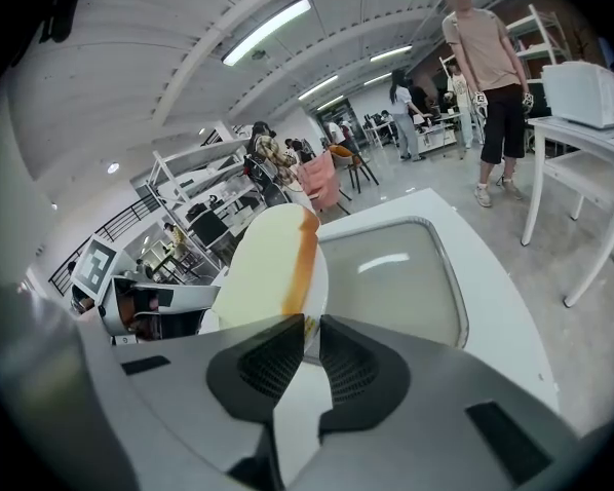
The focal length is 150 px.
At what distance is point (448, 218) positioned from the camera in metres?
0.213

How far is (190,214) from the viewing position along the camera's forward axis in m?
0.381

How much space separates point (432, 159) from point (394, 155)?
4.040ft

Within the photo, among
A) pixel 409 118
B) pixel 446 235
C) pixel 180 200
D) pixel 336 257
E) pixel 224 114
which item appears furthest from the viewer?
pixel 224 114

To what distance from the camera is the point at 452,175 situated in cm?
144.7

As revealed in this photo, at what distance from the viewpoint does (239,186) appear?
2.382m

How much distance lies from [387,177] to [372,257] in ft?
9.061

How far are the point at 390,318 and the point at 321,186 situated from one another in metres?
2.199

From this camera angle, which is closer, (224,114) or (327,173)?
(327,173)

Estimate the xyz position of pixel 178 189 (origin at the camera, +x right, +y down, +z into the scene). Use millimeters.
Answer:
(-1433, -600, 1383)

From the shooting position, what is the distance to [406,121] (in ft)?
6.572

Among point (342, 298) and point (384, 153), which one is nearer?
point (342, 298)

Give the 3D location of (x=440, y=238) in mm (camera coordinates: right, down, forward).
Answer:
(210, -9, 195)

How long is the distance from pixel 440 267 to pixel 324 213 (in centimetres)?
245.6

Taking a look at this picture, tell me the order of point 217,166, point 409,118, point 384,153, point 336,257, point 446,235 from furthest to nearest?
point 217,166 > point 384,153 > point 409,118 > point 336,257 > point 446,235

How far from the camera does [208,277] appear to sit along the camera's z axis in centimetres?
245.6

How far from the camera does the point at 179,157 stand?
4.777 ft

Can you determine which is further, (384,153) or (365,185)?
(384,153)

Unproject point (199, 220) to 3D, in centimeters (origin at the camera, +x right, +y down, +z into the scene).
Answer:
(-31.0, -7.0, 39.6)

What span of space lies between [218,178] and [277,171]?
1328 millimetres

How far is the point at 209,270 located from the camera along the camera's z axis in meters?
2.728

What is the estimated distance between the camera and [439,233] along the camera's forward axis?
0.203 meters

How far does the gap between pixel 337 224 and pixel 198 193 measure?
2518 millimetres
